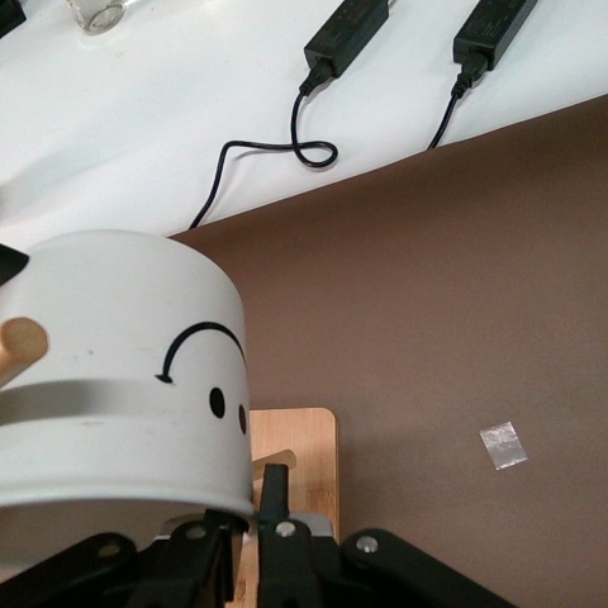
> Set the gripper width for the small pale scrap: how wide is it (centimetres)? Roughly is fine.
2 cm.
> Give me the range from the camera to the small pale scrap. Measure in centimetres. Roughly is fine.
36 cm.
